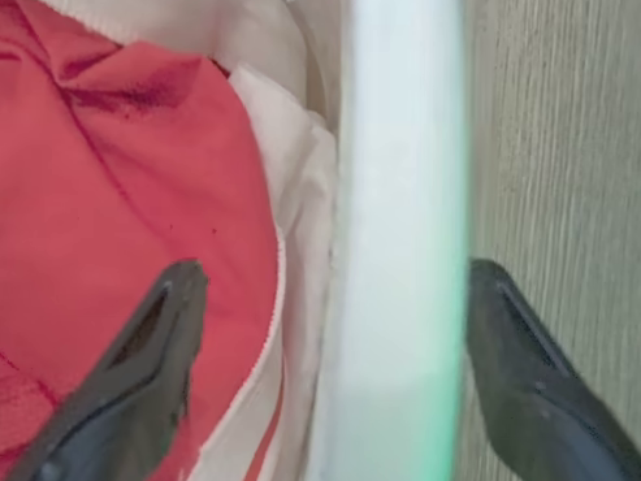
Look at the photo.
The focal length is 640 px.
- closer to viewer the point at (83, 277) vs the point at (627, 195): the point at (83, 277)
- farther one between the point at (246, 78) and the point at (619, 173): the point at (619, 173)
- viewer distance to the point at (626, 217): 20.7 centimetres
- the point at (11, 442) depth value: 16.9 centimetres
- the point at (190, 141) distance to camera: 17.6 centimetres
